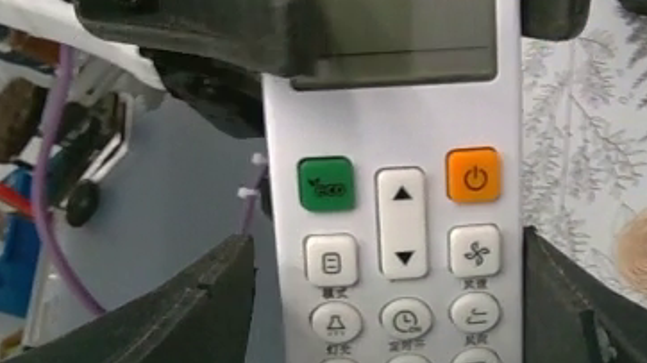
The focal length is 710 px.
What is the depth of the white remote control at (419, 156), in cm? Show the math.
True span ≈ 4.4 cm
Endpoints: (270, 167), (518, 149)
Span in the image = √((518 - 270)² + (167 - 149)²) = 249 px
Distance from the camera = focal length × true span / span in the image = 710 × 4.4 / 249 = 12.5 cm
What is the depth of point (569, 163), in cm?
35.2
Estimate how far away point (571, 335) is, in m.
0.105
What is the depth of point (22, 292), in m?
2.178
